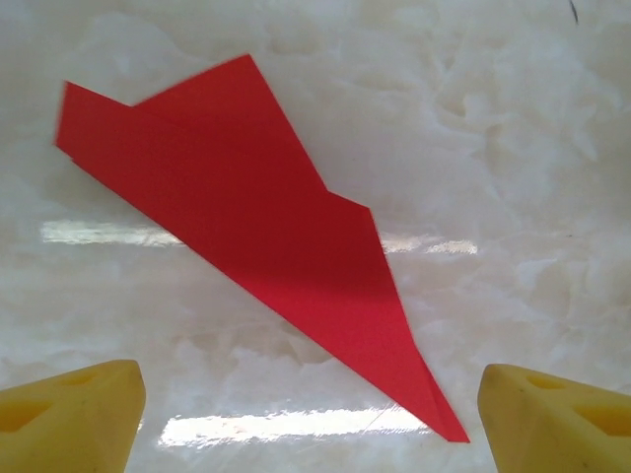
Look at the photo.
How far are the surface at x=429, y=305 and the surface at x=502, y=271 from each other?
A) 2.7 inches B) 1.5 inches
B)
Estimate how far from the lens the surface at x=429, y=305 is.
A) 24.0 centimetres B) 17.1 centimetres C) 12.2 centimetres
B)
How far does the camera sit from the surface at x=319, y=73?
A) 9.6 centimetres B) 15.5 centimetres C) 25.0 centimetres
B)
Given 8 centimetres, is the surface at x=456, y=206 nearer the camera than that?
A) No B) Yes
A)
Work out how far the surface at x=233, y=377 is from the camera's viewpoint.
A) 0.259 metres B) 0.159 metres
B)
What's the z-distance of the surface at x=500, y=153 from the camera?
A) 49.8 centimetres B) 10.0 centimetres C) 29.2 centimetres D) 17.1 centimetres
D)
